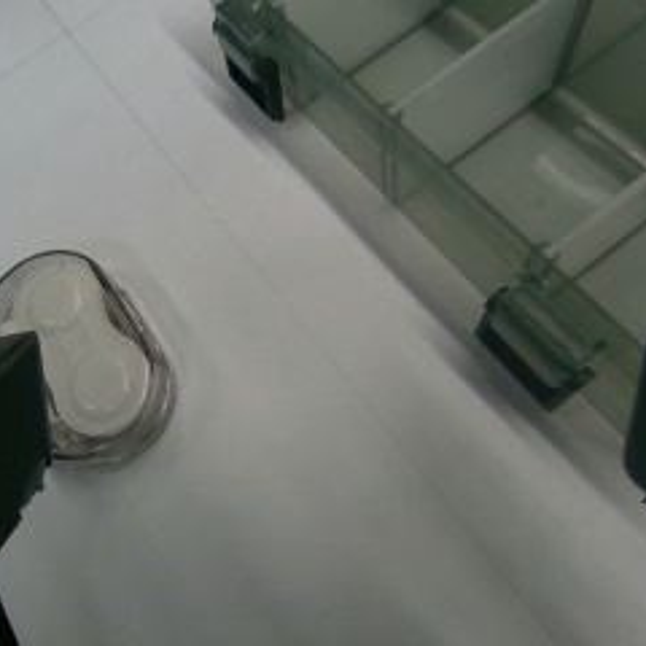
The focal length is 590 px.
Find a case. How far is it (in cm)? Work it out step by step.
Position in the image: (76, 356)
Edges: (20, 262), (141, 453)
Size in the image = sqrt((141 - 20)**2 + (453 - 262)**2) = 226 px
True size ~ 6.5 cm
Depth = focal length * true size / size in the image = 590 * 6.5 / 226 = 17.0 cm
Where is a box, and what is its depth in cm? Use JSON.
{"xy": [574, 149], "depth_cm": 16.7}
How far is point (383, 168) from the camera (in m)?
0.153
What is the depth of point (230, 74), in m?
0.190
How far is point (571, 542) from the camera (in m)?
0.135
